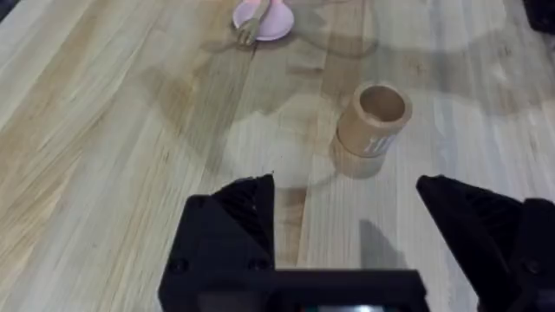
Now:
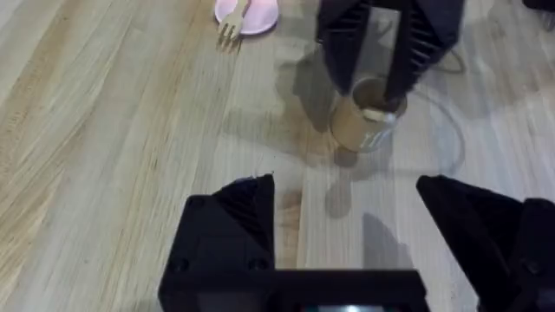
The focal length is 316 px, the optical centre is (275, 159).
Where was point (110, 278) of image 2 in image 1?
[117, 262]
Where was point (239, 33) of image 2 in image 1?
[255, 39]
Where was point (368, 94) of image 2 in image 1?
[374, 100]
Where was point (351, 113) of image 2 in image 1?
[357, 116]
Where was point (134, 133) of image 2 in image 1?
[149, 126]
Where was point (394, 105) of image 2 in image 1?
[398, 111]
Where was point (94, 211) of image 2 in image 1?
[106, 197]
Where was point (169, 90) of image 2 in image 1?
[184, 88]
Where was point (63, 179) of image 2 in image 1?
[79, 166]
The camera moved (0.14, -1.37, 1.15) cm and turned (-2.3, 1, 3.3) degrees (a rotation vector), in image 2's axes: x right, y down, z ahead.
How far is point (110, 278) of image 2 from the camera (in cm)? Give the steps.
Match in image 1: (117, 262)
Lens distortion: small
Without the rotation = (117, 262) rotated by (2.3, -1, -3.3) degrees = (118, 258)
Parallax in y = 258 − 278 = -20 px
Pixels from centre = 258 − 159 = 99 px
Depth = (focal length × move down − pixels from centre × move ahead) ÷ parallax = (316 × (-1.37) − 99 × 1.15) ÷ (-20) = (-432.92 − 113.85) ÷ (-20) = -546.77 ÷ (-20) = 27.3 cm
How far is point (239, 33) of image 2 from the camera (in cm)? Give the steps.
Match in image 1: (255, 39)
Lens distortion: small
Without the rotation = (255, 39) rotated by (2.3, -1, -3.3) degrees = (242, 26)
Parallax in y = 26 − 33 = -7 px, too small to triangulate
Depth by eye ≈ 38.8 cm
